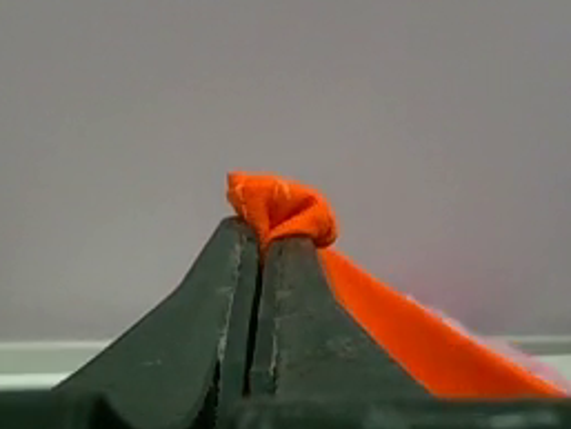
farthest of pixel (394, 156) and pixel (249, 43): Pixel (394, 156).
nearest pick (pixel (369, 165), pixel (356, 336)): Pixel (356, 336).
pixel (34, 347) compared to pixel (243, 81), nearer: Pixel (243, 81).
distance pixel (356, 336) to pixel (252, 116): 24.8 inches.
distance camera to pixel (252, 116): 28.2 inches.
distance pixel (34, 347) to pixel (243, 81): 13.1 inches.
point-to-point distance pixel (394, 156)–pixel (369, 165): 0.9 inches.
